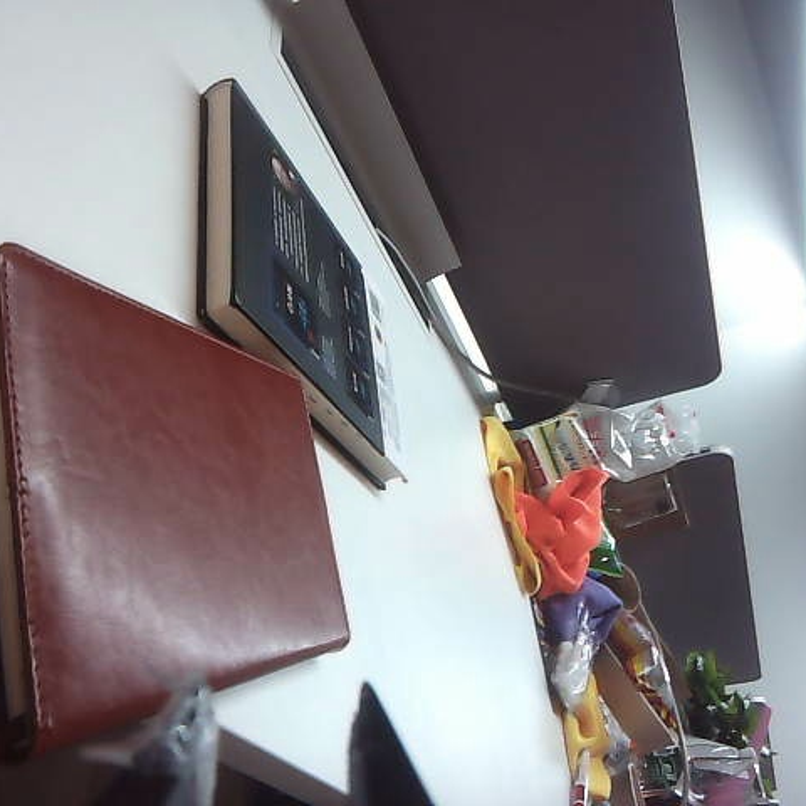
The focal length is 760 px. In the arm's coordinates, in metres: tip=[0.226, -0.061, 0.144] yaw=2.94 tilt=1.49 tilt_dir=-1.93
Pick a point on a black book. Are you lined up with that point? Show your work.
Black book: at (308, 301)
Where the gripper would land, going straight down: left of the image
Error right in the image ≈ 0.130 m
Error up in the image ≈ 0.356 m
Image right, in the arm's axes = (cos(yaw), sin(yaw)) = (cos(2.94), sin(2.94)) = (-0.980, 0.200)
Image up, in the arm's axes = (-sin(yaw), cos(yaw)) = (-0.200, -0.980)
Move = error right × image right + error up × image up = 0.130 × (-0.980, 0.200) + 0.356 × (-0.200, -0.980) = (-0.199, -0.323) m
New position = tip + move = (0.226, -0.061) + (-0.199, -0.323) = (0.027, -0.384) m
Distance to move = √((-0.199)² + (-0.323)²) = 0.379 m
Lined up (within 0.02 m)? 0.379 ≥ 0.02, so no
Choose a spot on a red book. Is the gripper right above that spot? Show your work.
Red book: at (157, 504)
Where the gripper would land, going straight down: left of the image
Error right in the image ≈ 0.067 m
Error up in the image ≈ 0.135 m
Image right, in the arm's axes = (cos(yaw), sin(yaw)) = (cos(2.94), sin(2.94)) = (-0.980, 0.200)
Image up, in the arm's axes = (-sin(yaw), cos(yaw)) = (-0.200, -0.980)
Move = error right × image right + error up × image up = 0.067 × (-0.980, 0.200) + 0.135 × (-0.200, -0.980) = (-0.093, -0.119) m
New position = tip + move = (0.226, -0.061) + (-0.093, -0.119) = (0.133, -0.180) m
Distance to move = √((-0.093)² + (-0.119)²) = 0.151 m
Lined up (within 0.02 m)? 0.151 ≥ 0.02, so no
